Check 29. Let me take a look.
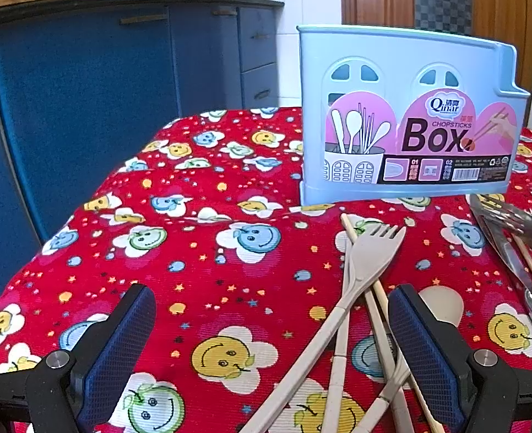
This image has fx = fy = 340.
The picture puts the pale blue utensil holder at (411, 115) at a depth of 211 millimetres.
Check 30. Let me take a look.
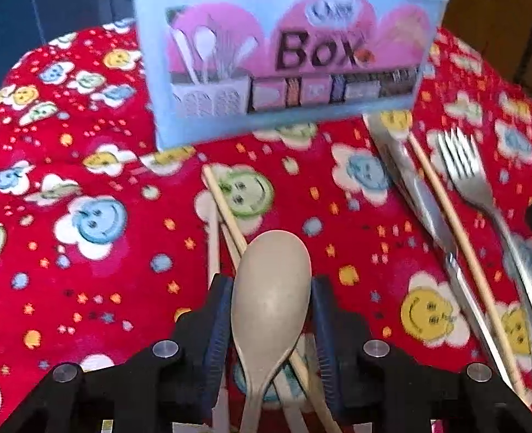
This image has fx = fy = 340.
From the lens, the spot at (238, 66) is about 166 millimetres away.
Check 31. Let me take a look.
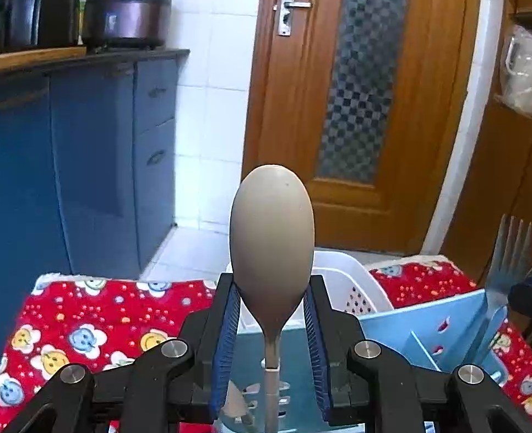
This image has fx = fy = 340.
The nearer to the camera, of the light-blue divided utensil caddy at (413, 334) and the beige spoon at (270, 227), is the beige spoon.
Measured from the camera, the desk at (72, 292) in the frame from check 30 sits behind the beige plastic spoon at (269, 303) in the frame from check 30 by 27 millimetres.
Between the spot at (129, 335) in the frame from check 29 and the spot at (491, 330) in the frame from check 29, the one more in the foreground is the spot at (129, 335) in the frame from check 29.
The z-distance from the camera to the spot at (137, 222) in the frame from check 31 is 1087 millimetres.
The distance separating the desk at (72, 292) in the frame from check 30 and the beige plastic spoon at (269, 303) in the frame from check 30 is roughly 95 millimetres.
